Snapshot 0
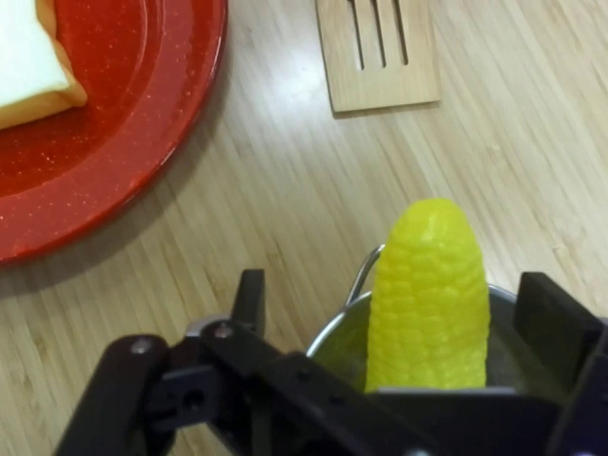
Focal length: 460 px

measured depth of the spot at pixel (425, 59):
0.25 metres
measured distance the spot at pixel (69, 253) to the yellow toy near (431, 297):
0.18 metres
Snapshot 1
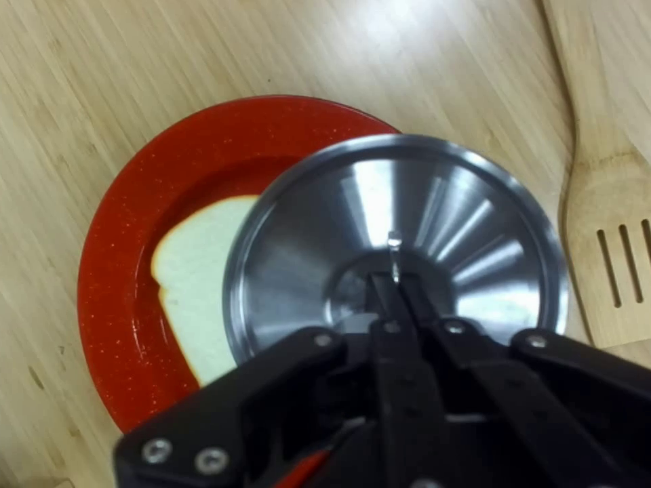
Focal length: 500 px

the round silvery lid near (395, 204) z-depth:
0.17 metres
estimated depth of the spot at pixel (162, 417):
0.09 metres
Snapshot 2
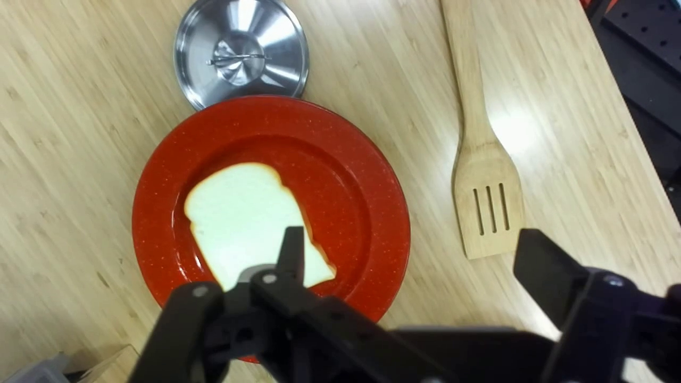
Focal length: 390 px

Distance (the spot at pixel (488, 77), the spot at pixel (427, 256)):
0.18 metres
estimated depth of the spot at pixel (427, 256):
0.38 metres
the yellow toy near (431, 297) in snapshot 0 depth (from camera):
0.14 metres
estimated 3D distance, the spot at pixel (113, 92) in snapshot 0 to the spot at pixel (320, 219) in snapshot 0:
0.13 metres
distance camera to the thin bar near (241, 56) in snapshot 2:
0.35 metres
